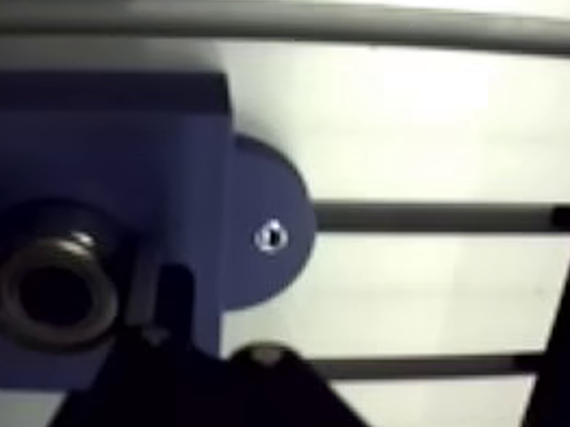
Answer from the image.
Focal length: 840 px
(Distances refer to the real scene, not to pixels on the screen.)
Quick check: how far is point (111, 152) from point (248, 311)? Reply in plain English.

Estimated: 6.9 centimeters.

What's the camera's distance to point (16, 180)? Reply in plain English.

16.8 centimeters, roughly.

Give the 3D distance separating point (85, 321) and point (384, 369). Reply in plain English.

About 10.3 centimeters, straight-line.

